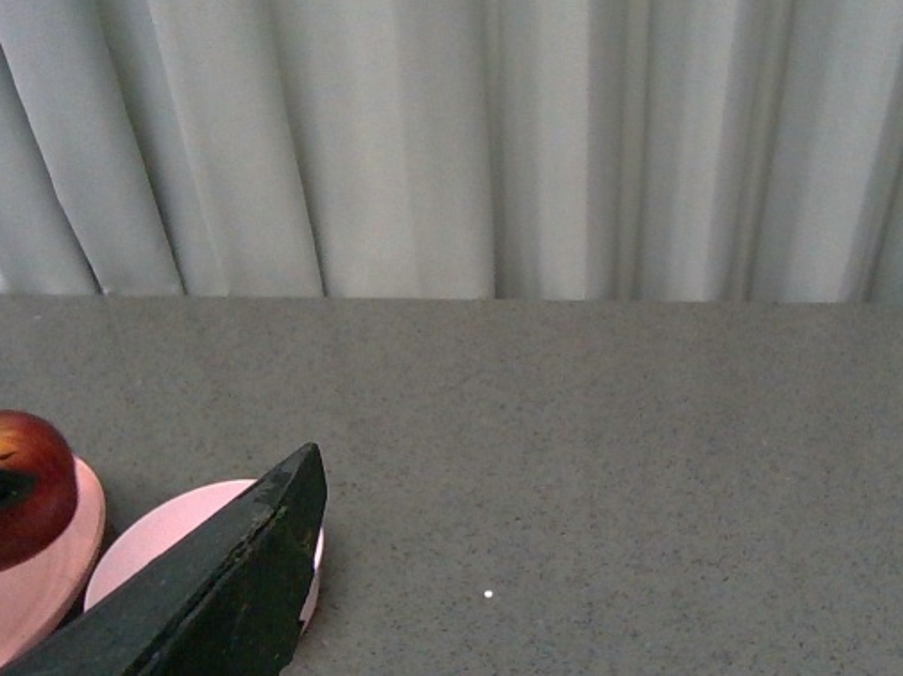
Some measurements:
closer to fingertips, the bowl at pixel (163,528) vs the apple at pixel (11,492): apple
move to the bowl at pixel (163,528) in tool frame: left 233 mm, down 255 mm, forward 217 mm
